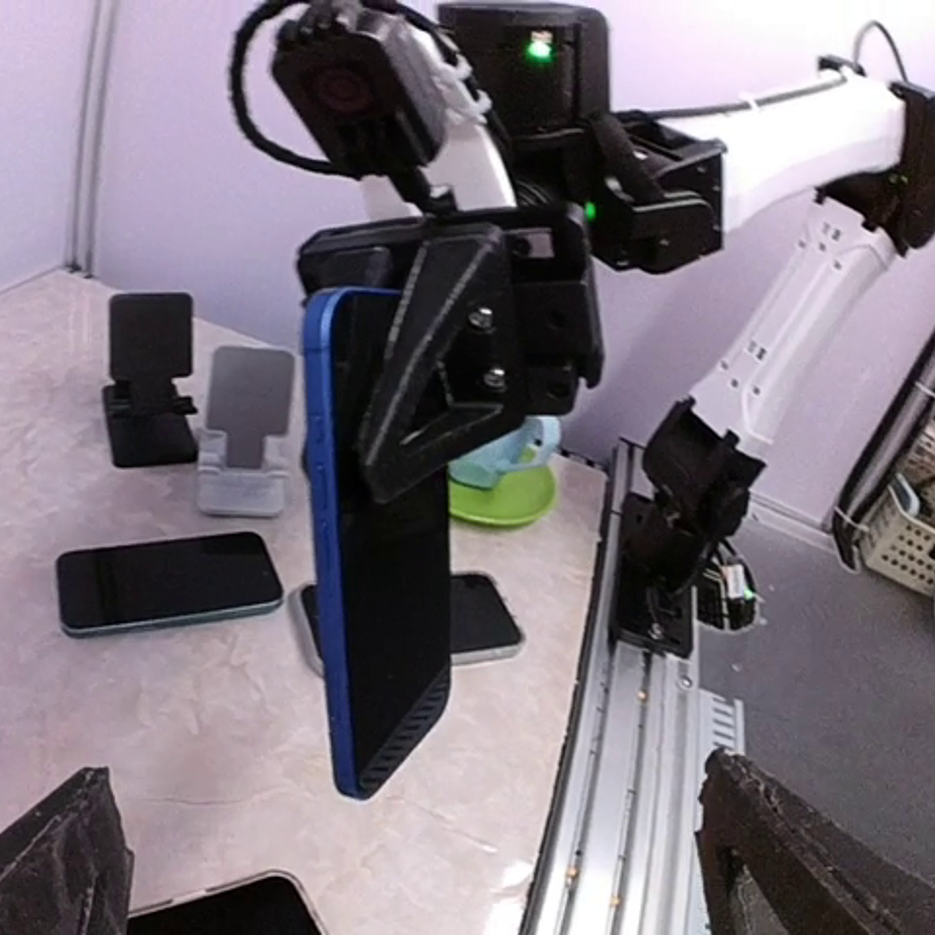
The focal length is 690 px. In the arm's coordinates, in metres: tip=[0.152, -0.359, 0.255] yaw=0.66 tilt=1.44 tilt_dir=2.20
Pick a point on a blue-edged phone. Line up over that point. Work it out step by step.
Blue-edged phone: at (382, 554)
Going straight down, the gripper lands: below the image
Offset right in the image ≈ 0.001 m
Offset up in the image ≈ 0.093 m
Image right, in the arm's axes = (cos(yaw), sin(yaw)) = (cos(0.66), sin(0.66)) = (0.790, 0.613)
Image up, in the arm's axes = (-sin(yaw), cos(yaw)) = (-0.613, 0.790)
Move = offset right · image right + offset up · image up = 0.001 · (0.790, 0.613) + 0.093 · (-0.613, 0.790) = (-0.056, 0.074) m
Goal = tip + move = (0.152, -0.359) + (-0.056, 0.074) = (0.096, -0.285) m
Distance to move = √((-0.056)² + 0.074²) = 0.093 m
Lined up before moving (within 0.02 m)? 0.093 ≥ 0.02, so no
